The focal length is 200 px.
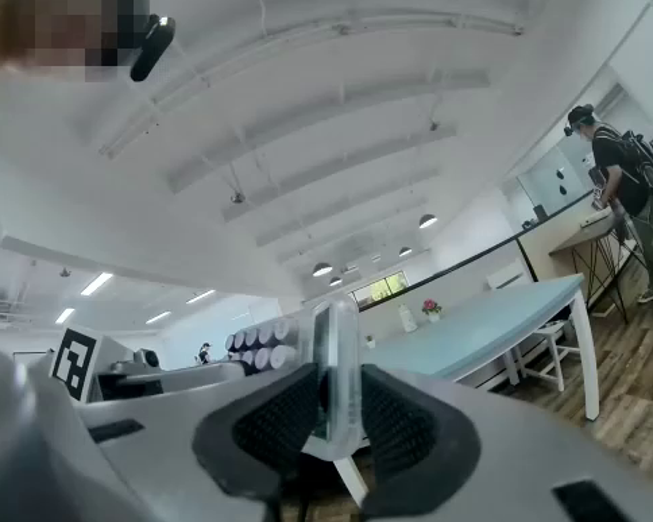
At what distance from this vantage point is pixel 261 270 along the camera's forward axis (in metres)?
4.95

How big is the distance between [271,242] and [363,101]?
362.6 centimetres

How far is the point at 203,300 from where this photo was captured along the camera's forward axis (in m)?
5.36

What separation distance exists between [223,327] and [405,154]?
257.72 inches

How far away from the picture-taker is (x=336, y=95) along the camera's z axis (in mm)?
2362

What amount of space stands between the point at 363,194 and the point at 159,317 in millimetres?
6672

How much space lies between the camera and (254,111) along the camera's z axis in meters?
2.20

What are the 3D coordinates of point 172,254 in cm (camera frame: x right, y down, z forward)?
(-221.2, -9.7, 256.4)

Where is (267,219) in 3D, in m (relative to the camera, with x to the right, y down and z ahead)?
(-1.321, -0.934, 4.460)

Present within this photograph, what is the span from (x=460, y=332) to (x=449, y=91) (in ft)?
12.88

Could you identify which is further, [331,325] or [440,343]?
[440,343]

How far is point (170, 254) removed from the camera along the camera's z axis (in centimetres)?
254.7

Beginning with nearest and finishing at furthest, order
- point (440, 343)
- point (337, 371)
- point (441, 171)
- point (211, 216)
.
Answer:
1. point (337, 371)
2. point (440, 343)
3. point (211, 216)
4. point (441, 171)

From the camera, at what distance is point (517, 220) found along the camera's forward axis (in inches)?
143.11

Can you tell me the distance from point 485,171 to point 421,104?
2095 mm

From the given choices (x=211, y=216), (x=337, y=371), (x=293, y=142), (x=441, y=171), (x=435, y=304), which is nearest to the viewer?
(x=337, y=371)

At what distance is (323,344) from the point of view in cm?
11.0

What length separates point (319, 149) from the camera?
3.26m

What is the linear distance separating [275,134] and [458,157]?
13.898 ft

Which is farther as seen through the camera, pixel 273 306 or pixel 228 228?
pixel 273 306

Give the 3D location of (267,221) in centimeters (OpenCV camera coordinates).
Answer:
(-134.6, -89.1, 455.0)

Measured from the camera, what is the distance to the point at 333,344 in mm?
106

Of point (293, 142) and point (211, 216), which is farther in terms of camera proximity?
point (211, 216)
